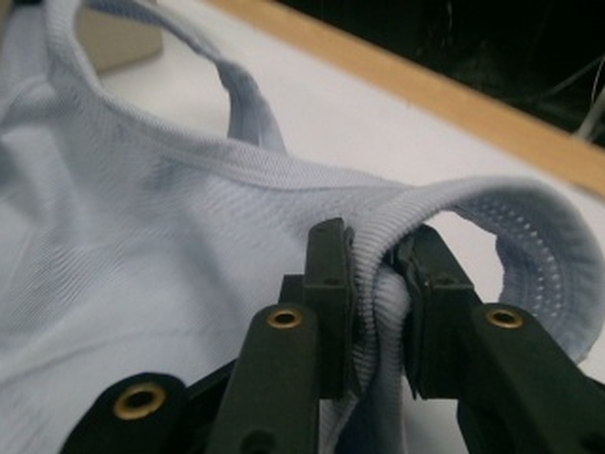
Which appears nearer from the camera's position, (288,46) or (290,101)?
(290,101)

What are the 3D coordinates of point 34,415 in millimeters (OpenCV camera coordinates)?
(-91, 65, 148)

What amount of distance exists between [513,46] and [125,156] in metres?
1.69

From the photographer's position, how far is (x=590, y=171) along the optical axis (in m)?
0.32

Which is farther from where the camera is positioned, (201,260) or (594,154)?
(594,154)

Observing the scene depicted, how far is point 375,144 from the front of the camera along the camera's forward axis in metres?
0.30

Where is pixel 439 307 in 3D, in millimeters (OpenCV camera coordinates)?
(25, 15, 74)

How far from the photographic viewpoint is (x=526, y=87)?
151.6cm

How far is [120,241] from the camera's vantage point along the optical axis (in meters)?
0.20

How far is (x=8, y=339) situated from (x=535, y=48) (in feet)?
5.41

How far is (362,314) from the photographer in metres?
0.09

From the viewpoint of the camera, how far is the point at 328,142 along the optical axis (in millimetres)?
302

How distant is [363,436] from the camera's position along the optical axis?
0.09m

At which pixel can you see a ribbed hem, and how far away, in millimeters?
[539,226], 96 millimeters

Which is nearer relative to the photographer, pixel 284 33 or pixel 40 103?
pixel 40 103

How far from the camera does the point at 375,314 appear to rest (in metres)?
0.09

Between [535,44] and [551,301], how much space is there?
1.59m

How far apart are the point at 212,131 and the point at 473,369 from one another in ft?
0.91
